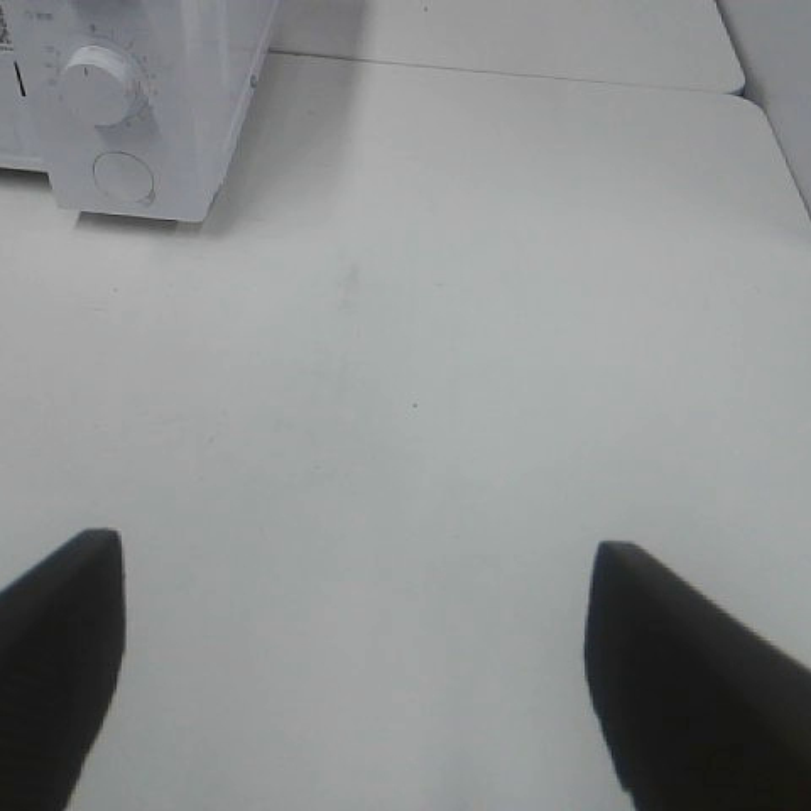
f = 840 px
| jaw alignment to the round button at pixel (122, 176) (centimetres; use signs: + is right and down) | (-13.2, -0.5) |
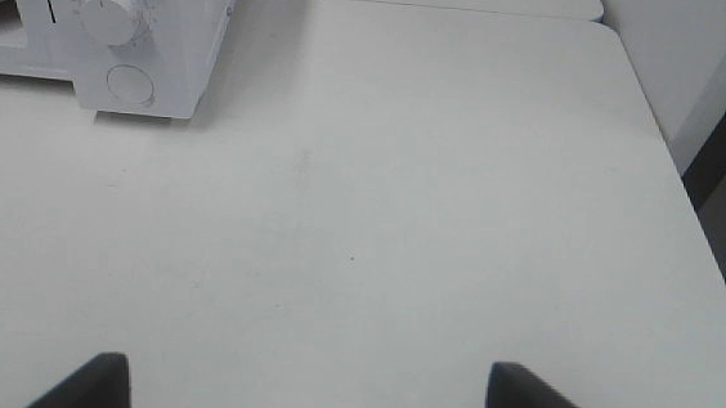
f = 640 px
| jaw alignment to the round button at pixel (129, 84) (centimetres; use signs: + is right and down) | (-13.2, -0.5) |
